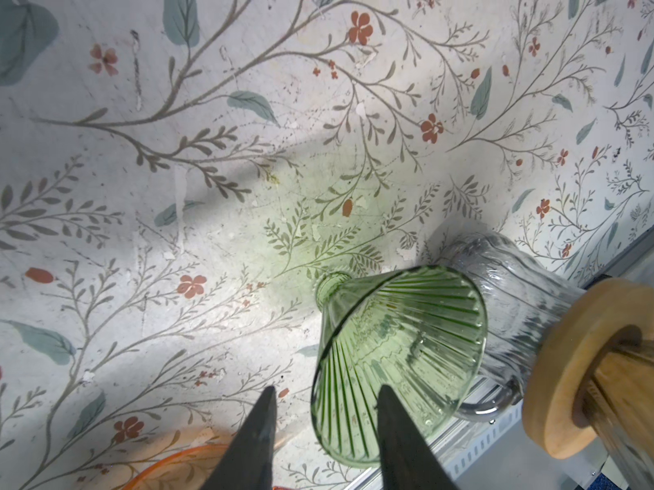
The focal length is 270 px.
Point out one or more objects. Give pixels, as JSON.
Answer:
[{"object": "empty green dripper", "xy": [396, 356]}]

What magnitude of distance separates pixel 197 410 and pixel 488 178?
0.27m

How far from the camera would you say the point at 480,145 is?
0.700ft

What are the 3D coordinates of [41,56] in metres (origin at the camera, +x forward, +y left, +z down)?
(0.106, 0.111, -0.069)

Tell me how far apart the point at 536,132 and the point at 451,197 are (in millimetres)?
101

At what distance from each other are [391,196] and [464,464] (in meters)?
0.34

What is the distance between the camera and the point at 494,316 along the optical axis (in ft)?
0.60

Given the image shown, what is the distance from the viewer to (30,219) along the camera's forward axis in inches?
4.63

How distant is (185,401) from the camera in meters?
0.17

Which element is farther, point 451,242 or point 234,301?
point 451,242

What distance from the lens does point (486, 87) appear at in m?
0.20

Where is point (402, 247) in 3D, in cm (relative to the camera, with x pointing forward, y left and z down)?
(20.8, -5.7, 0.2)

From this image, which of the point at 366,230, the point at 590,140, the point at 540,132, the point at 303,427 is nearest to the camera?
the point at 366,230

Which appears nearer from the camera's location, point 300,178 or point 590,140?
point 300,178

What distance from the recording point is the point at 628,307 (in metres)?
0.14

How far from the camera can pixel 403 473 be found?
6.5cm

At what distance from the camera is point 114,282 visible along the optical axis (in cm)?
13.6

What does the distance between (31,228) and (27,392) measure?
0.08 meters
